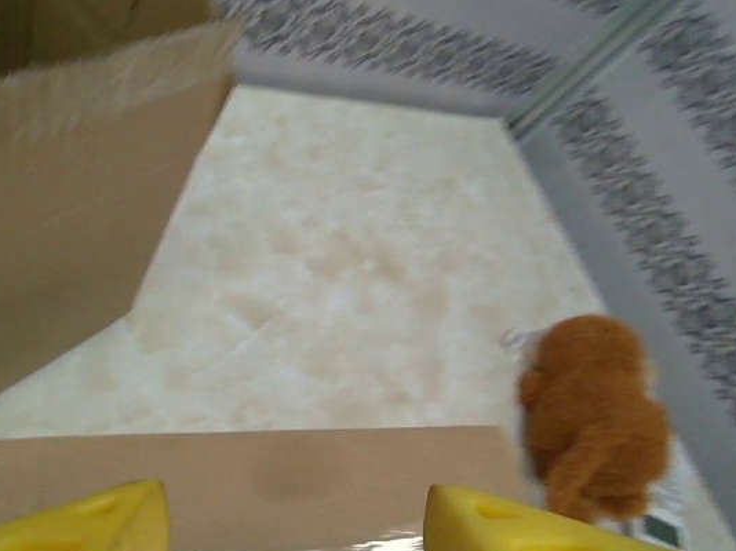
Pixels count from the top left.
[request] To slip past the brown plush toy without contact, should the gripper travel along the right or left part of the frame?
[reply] left
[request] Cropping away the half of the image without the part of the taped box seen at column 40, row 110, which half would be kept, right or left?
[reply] left
